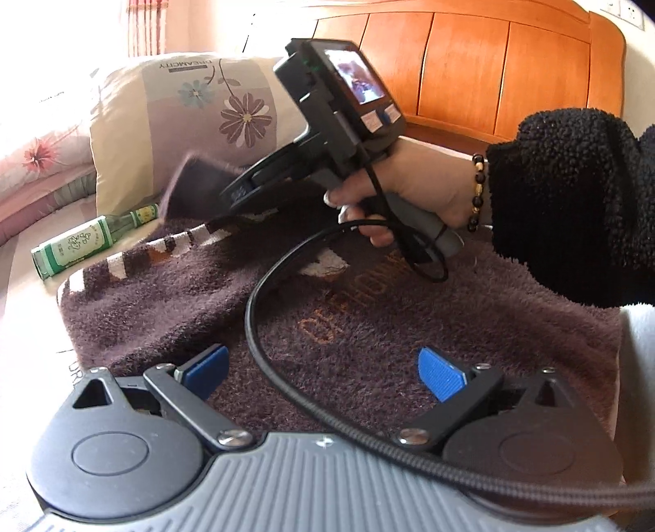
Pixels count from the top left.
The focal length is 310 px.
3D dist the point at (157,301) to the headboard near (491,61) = 0.974 m
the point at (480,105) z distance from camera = 0.706 m
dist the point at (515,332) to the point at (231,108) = 0.545 m
